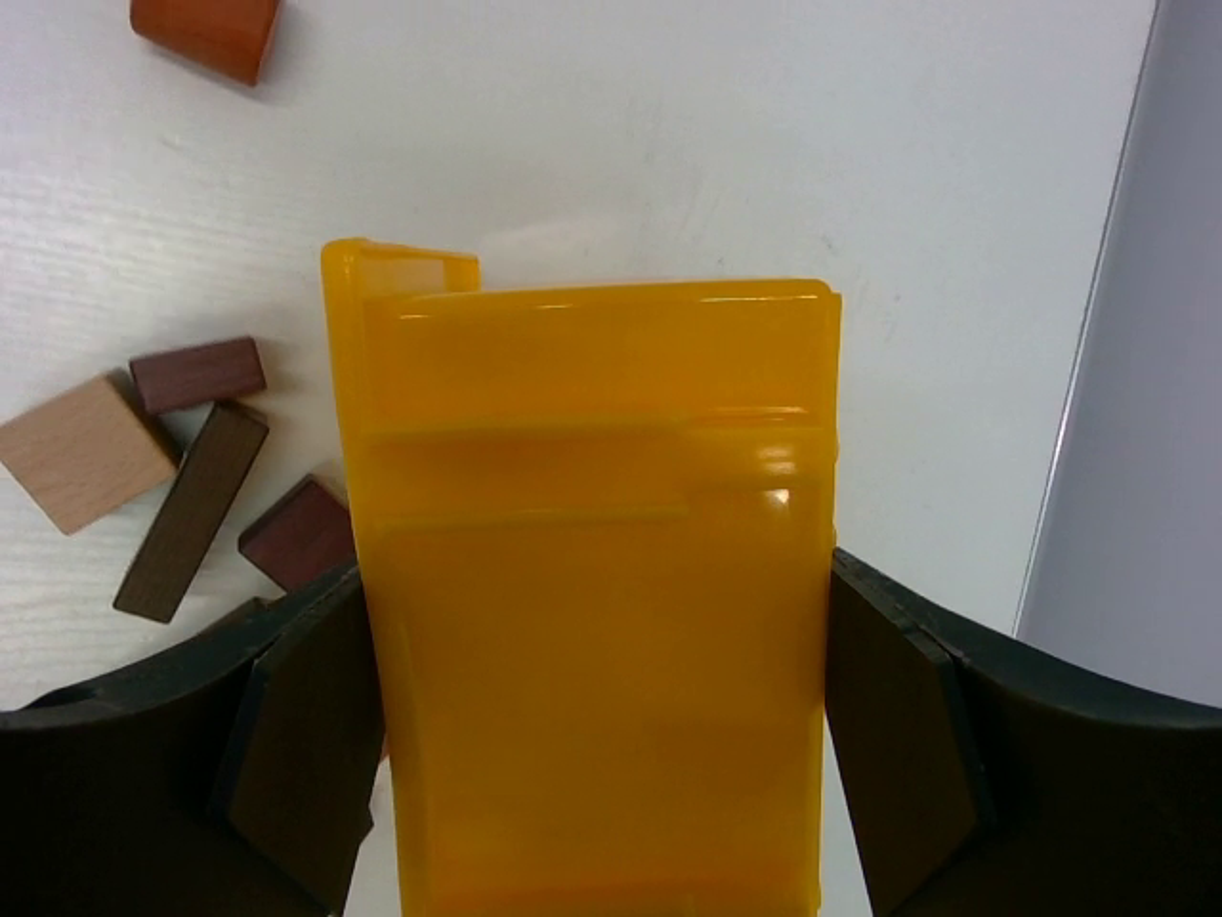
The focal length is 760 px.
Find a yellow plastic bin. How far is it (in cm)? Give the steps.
Position in the image: (594, 633)
Endpoints: (361, 577), (829, 577)
Apparent size = 829 - 361 = 468 px
Actual size ≈ 7.5 cm
Depth = focal length * actual size / apparent size = 760 * 7.5 / 468 = 12.2 cm
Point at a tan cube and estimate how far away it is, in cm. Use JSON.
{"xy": [83, 453], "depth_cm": 18.3}
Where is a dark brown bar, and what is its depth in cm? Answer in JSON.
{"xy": [193, 509], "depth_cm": 19.6}
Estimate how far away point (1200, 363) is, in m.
0.389
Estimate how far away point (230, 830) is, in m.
0.075
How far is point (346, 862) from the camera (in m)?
0.108
